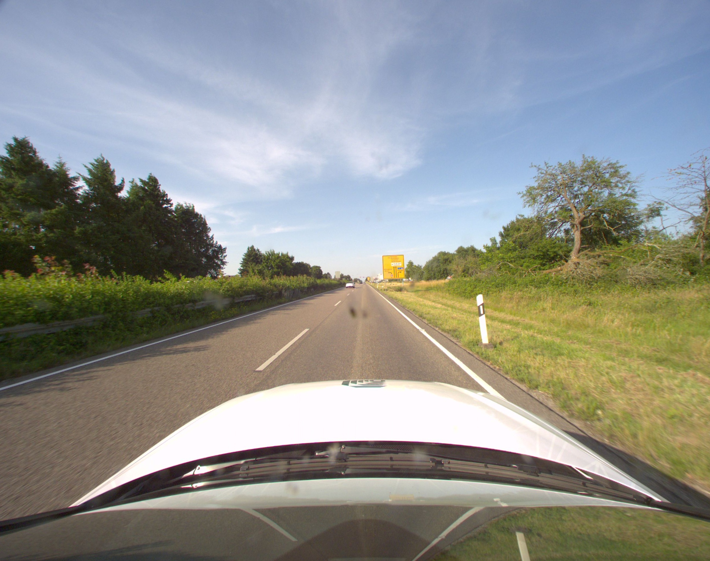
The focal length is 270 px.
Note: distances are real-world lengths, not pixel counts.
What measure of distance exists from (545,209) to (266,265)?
67.8 m

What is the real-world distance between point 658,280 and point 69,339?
24.5 meters

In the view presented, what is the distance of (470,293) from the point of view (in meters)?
20.1

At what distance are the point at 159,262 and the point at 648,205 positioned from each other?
149 ft

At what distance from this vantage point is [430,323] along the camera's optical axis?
378 inches

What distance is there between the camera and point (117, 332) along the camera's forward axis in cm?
698

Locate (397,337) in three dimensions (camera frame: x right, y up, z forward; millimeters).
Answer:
(1014, -1553, 7120)

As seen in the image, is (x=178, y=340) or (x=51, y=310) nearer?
(x=51, y=310)

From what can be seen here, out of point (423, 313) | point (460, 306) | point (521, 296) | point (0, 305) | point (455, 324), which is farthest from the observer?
point (460, 306)

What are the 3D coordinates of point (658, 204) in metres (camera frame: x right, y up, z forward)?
(21.37, 5.27, 18.98)

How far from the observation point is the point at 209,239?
152 ft

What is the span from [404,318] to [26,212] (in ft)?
109

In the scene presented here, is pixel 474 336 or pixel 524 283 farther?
pixel 524 283

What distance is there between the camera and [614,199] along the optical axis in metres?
19.8

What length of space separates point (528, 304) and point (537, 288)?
425cm

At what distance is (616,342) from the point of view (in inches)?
256

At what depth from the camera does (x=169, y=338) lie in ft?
24.4

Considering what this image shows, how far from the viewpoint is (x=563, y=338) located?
7.38 meters

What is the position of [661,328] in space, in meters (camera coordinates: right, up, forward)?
(8.06, -1.32, 7.09)

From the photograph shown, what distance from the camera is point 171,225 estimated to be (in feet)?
121

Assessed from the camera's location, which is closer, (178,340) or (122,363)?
(122,363)

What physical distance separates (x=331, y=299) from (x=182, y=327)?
46.1 ft

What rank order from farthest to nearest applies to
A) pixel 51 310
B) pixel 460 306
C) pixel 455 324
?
pixel 460 306
pixel 455 324
pixel 51 310
